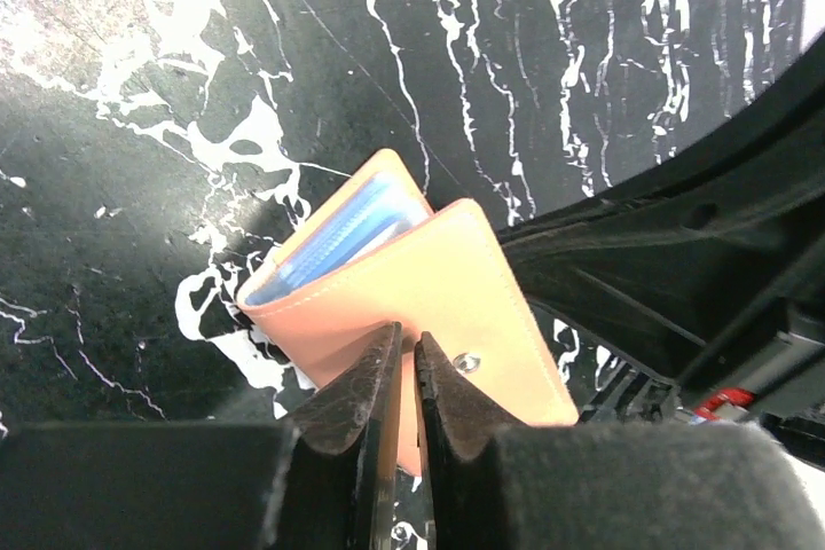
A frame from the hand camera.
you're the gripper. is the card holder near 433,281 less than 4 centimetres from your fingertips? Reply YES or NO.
YES
